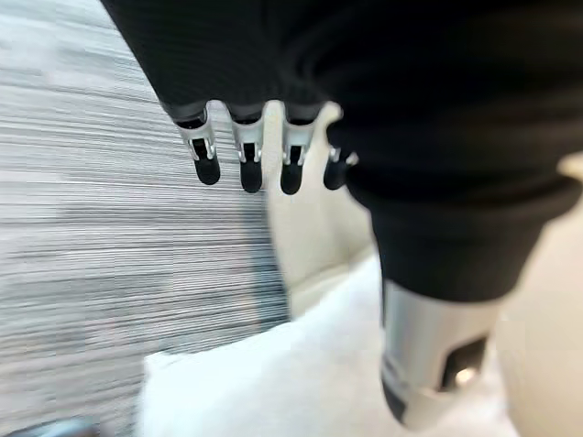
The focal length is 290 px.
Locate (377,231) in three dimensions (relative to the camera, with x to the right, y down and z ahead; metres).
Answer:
(0.020, 0.003, 0.067)

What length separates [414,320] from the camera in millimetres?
69

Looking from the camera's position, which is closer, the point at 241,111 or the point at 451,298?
the point at 451,298

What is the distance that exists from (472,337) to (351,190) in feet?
0.151

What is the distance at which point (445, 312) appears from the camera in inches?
2.51

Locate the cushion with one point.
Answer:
(272, 382)

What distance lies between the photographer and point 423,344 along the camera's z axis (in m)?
0.072

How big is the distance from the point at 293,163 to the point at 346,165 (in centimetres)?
5.8

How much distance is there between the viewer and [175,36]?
7.2cm

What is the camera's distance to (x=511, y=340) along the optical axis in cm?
14.3

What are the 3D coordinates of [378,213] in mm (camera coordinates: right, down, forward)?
(19, -1, 63)

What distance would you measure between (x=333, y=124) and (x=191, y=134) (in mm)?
101

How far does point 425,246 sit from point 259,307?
43.9cm

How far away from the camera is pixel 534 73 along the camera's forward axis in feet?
0.146

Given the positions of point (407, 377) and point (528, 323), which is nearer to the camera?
point (407, 377)

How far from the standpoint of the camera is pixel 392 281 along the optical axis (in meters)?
0.069

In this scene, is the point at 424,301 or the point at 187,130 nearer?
the point at 424,301

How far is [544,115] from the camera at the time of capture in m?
0.046
